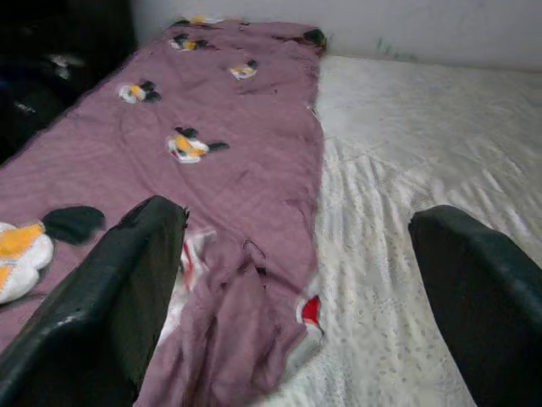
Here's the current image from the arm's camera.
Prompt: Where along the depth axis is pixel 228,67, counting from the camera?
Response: 109 cm

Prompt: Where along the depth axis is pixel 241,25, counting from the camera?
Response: 128 cm

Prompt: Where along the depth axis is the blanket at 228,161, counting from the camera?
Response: 71 cm

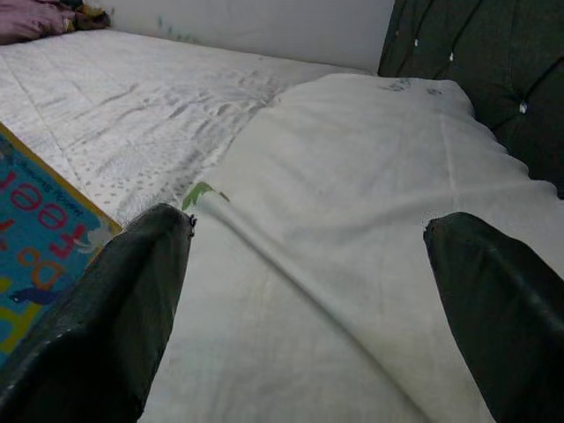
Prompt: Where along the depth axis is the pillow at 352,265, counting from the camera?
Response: 19 cm

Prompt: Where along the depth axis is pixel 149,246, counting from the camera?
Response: 7 cm

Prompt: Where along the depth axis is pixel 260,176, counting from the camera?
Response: 27 cm

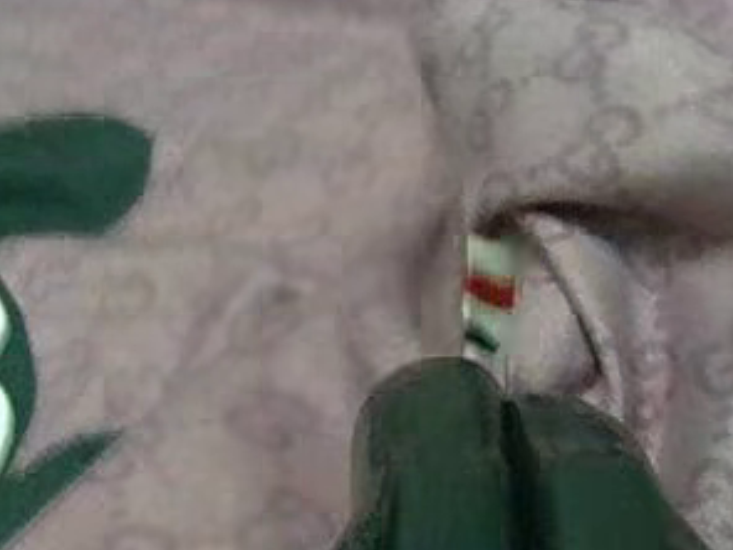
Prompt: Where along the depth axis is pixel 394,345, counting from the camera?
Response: 20 cm

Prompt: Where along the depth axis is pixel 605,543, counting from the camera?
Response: 6 cm

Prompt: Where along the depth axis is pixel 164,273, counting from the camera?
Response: 28 cm

